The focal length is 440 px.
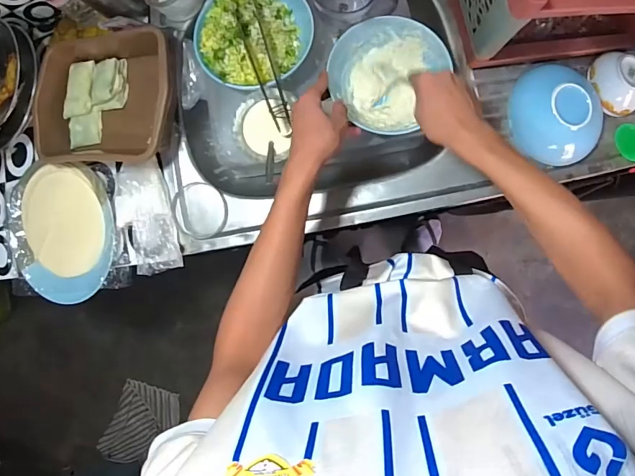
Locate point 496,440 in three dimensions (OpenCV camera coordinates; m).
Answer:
(0.106, 0.131, 0.240)

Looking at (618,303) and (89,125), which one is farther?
(89,125)

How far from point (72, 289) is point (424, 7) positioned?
0.828 metres

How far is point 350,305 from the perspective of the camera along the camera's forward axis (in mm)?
454

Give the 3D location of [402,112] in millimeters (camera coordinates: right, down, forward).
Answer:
(127, -188, 640)

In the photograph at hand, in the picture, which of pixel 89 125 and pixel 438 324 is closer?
pixel 438 324

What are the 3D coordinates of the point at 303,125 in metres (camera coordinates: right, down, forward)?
(-0.018, -0.137, 0.531)

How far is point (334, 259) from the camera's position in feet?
5.071

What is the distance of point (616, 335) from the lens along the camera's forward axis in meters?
0.311

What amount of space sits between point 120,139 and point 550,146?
0.759 metres

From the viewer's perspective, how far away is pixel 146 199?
2.262 ft

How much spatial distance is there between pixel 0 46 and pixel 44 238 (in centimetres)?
38.4

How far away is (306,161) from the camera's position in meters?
0.513

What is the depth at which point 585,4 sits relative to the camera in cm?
40.8

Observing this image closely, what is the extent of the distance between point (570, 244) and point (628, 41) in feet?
1.704

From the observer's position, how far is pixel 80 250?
2.422ft

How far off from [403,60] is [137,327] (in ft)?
5.957

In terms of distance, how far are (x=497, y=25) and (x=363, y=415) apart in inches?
19.29

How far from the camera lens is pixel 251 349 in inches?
17.74

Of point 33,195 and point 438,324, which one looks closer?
point 438,324

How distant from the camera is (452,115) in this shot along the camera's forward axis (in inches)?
19.18
